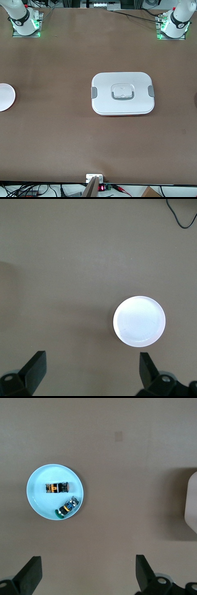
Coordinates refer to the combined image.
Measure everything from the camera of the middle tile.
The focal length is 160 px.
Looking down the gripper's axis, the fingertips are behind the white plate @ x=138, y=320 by 40.8 centimeters.
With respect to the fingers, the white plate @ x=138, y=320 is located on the right.
